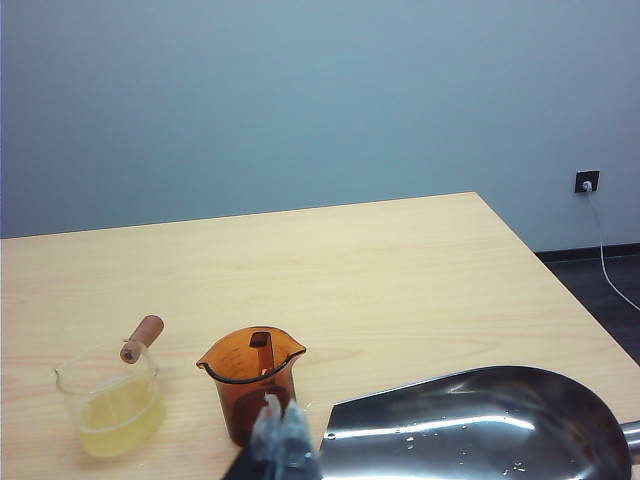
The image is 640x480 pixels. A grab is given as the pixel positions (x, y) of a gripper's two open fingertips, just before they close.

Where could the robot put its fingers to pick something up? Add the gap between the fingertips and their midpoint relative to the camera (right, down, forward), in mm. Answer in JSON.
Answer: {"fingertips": [[58, 400], [176, 373]], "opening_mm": 88, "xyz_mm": [-161, 115, 356]}

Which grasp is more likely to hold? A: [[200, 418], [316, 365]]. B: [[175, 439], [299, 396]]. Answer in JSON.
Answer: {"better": "A", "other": "finger_hits_object"}

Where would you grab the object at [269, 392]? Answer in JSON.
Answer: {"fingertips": [[208, 424], [306, 358]]}

